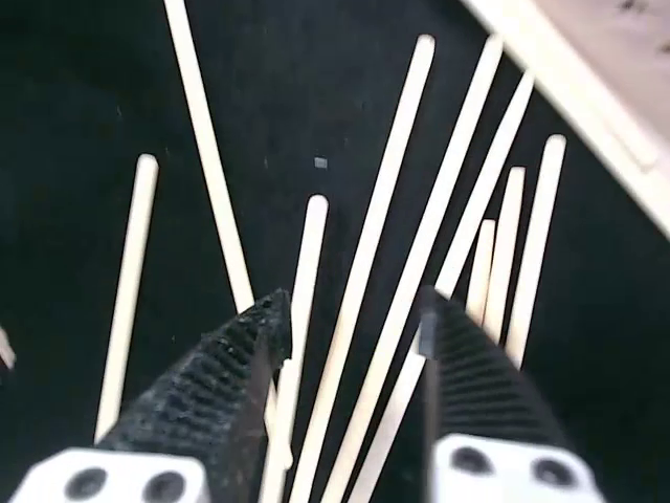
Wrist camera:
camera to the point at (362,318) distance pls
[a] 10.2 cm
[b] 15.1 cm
[b]
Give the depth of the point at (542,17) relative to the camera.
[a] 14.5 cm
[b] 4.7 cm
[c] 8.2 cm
[a]
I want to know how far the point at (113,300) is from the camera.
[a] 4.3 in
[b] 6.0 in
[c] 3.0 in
[b]
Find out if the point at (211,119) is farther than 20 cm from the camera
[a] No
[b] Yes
[a]
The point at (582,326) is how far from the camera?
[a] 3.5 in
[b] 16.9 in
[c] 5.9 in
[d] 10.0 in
[c]
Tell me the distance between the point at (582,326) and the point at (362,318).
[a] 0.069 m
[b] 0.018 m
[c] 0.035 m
[a]
